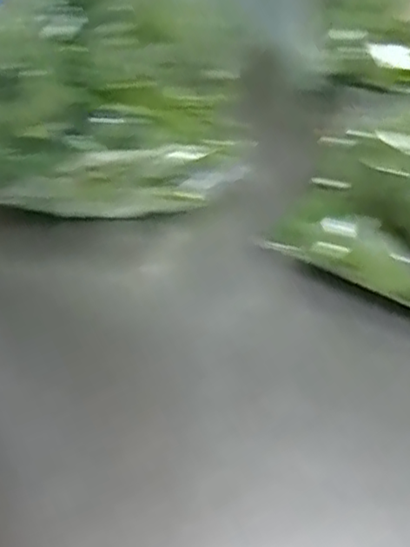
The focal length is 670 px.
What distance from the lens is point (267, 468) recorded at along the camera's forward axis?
2.168ft

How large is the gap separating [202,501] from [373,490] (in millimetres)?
165

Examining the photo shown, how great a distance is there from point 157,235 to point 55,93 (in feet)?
0.657

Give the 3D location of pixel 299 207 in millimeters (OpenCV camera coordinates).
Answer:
(98, -69, 696)

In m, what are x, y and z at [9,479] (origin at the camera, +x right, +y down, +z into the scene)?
(-0.178, 0.188, 0.608)

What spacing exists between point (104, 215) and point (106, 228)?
2.0 cm

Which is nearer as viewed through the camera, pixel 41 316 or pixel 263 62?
pixel 263 62

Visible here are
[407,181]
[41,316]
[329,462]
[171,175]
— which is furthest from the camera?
[41,316]

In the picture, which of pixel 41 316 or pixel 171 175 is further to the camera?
pixel 41 316

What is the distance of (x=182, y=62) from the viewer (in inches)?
26.92

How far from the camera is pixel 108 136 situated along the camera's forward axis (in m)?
0.649

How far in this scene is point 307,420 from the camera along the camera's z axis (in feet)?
2.236

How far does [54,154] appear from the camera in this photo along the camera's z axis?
2.095 feet

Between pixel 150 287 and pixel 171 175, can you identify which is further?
pixel 150 287

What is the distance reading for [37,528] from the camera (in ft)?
2.028

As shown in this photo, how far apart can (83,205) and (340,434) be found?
0.353 metres

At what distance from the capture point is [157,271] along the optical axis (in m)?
0.811

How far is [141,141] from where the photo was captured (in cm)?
67.3

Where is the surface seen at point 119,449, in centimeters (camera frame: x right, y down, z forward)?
(-8.4, 17.3, 65.5)

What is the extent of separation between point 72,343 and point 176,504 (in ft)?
0.917

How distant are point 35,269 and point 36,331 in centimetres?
9.5

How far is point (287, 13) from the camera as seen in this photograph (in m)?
0.702

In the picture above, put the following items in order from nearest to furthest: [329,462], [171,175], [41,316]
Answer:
[329,462], [171,175], [41,316]
